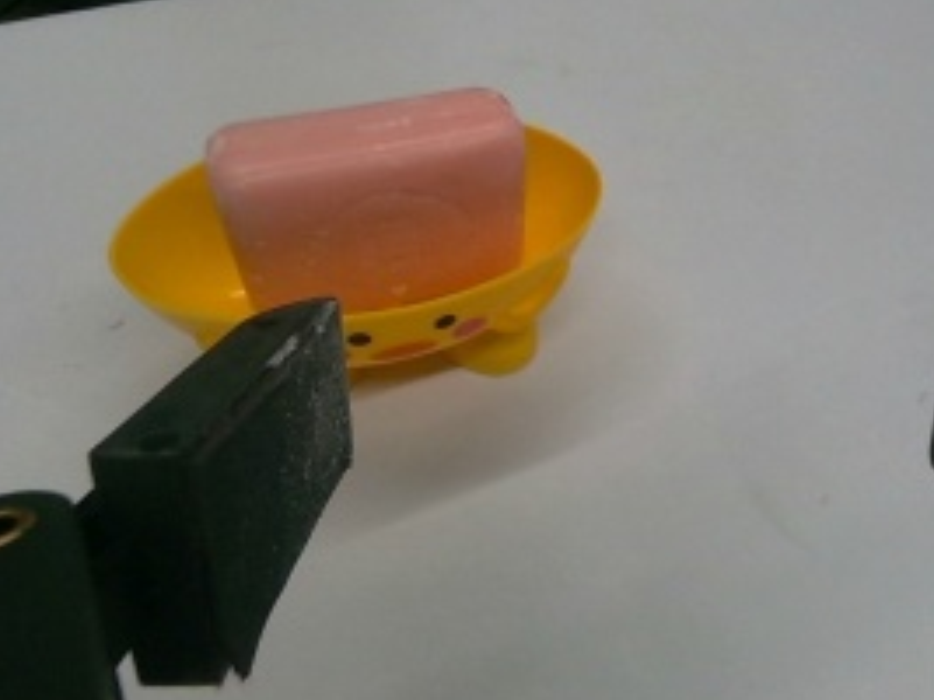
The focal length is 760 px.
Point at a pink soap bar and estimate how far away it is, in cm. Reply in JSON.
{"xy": [369, 190], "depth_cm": 18.3}
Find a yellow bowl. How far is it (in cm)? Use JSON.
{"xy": [470, 323], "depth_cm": 19.6}
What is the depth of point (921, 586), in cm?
20.4
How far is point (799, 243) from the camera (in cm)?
28.4
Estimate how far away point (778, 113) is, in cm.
33.5
